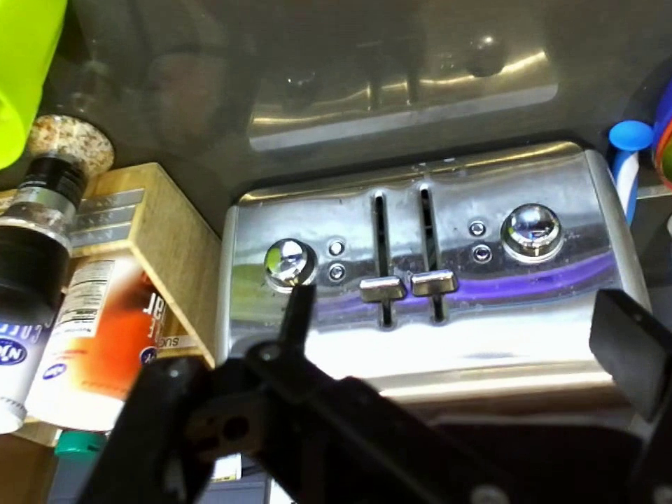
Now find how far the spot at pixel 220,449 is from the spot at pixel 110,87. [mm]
Approximately 333 mm.

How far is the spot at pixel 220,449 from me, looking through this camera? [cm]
Approximately 11.6 cm.

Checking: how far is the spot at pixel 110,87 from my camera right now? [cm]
Approximately 37.4 cm.

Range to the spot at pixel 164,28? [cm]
Approximately 33.6 cm.

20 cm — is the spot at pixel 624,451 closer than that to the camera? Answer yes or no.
Yes.

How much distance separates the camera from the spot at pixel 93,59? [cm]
Approximately 35.7 cm.

